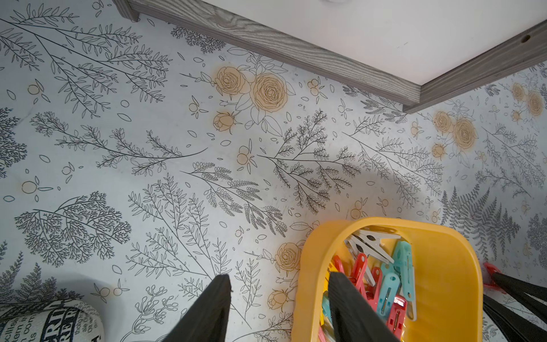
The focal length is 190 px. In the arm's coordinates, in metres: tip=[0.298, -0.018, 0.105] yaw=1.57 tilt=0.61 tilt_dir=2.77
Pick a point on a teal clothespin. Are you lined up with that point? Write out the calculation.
Teal clothespin: pixel (390, 284)
Spot straight below the gripper: (252, 236)
Gap right in the image ≈ 0.141 m
Gap up in the image ≈ -0.048 m
Image right, in the arm's axes = (cos(yaw), sin(yaw)) = (cos(1.57), sin(1.57)) = (0.001, 1.000)
Image up, in the arm's axes = (-sin(yaw), cos(yaw)) = (-1.000, 0.001)
Move = gap right × image right + gap up × image up = 0.141 × (0.001, 1.000) + (-0.048) × (-1.000, 0.001) = (0.048, 0.141) m
Goal = tip + move = (0.298, -0.018) + (0.048, 0.141) = (0.346, 0.123) m
Length of the move = √(0.048² + 0.141²) = 0.149 m
Lined up (within 0.02 m)? 0.149 ≥ 0.02, so no
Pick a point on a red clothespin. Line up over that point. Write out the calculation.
Red clothespin: pixel (397, 314)
Spot straight below the gripper: (252, 236)
Gap right in the image ≈ 0.148 m
Gap up in the image ≈ -0.076 m
Image right, in the arm's axes = (cos(yaw), sin(yaw)) = (cos(1.57), sin(1.57)) = (0.001, 1.000)
Image up, in the arm's axes = (-sin(yaw), cos(yaw)) = (-1.000, 0.001)
Move = gap right × image right + gap up × image up = 0.148 × (0.001, 1.000) + (-0.076) × (-1.000, 0.001) = (0.076, 0.148) m
Goal = tip + move = (0.298, -0.018) + (0.076, 0.148) = (0.374, 0.130) m
Length of the move = √(0.076² + 0.148²) = 0.166 m
Lined up already (within 0.02 m)? 0.166 ≥ 0.02, so no
